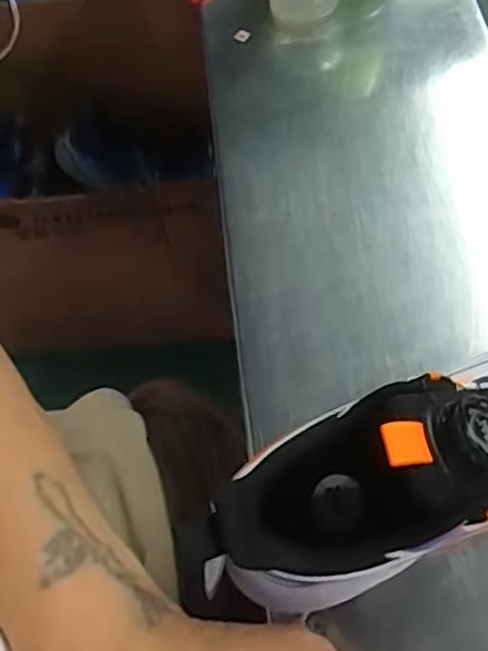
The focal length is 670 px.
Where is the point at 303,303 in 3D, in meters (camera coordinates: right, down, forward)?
(0.040, -0.016, 0.444)

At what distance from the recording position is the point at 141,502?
0.492m

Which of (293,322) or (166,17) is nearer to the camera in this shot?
(293,322)

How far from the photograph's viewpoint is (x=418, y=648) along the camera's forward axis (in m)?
0.369

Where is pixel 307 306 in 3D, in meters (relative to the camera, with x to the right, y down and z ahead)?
(0.043, -0.013, 0.442)

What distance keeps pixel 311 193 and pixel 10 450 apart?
0.269 m

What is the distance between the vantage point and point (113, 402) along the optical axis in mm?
541

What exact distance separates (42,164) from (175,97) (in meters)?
0.300

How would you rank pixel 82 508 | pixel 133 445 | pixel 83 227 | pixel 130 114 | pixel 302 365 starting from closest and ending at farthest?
pixel 82 508
pixel 302 365
pixel 133 445
pixel 83 227
pixel 130 114

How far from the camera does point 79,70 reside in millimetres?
995

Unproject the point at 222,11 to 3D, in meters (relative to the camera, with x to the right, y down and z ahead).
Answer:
(-0.019, -0.264, 0.537)

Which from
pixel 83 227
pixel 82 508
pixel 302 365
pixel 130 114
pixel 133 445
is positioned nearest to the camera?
pixel 82 508

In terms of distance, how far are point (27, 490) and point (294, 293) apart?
0.680 feet

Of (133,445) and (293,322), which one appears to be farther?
(133,445)

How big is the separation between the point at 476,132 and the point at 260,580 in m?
0.348

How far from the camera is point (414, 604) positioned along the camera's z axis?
1.235 ft

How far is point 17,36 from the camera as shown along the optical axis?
3.160 ft

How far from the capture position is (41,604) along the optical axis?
0.284m

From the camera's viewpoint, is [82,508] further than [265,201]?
No

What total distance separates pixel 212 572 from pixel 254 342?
0.145 meters

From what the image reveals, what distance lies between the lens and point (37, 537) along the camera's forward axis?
29.5 cm

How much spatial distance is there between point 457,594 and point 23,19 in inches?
36.16

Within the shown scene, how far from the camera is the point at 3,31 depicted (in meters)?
0.960
